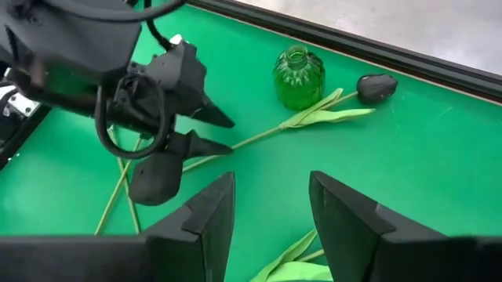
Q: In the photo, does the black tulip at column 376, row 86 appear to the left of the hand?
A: No
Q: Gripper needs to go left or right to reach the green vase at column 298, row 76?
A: right
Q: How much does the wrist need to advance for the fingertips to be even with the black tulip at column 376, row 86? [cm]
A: 21.3
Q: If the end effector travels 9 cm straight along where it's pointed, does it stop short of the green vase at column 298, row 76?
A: Yes
